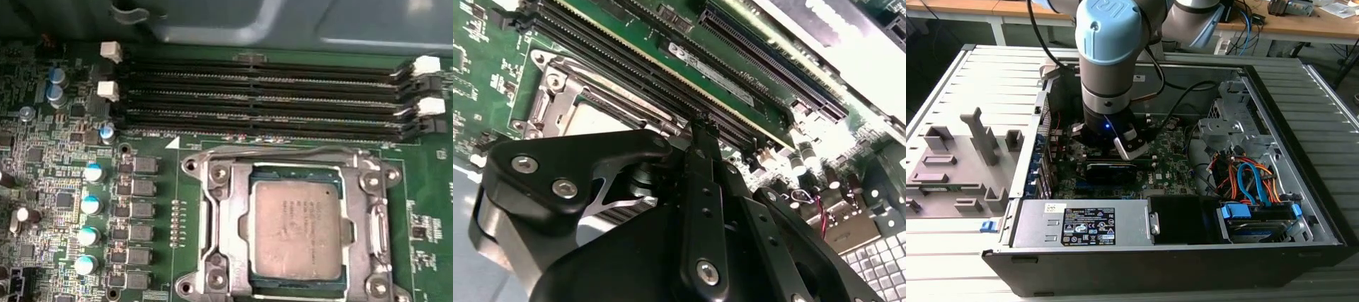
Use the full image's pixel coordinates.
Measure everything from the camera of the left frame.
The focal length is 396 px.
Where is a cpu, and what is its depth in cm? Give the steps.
Position in the image: (296, 228)
Endpoints: (294, 180), (294, 279)
Size in pixels = 279 - 180 = 99 px
Real size ≈ 4.3 cm
Depth = focal length * real size / size in pixels = 396 * 4.3 / 99 = 17.2 cm
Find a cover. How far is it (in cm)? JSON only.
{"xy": [376, 228], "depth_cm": 17.3}
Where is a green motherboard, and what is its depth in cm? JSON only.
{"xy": [149, 240], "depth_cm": 17.4}
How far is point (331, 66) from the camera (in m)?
0.20
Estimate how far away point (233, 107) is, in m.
0.19
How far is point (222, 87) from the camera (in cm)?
19.3
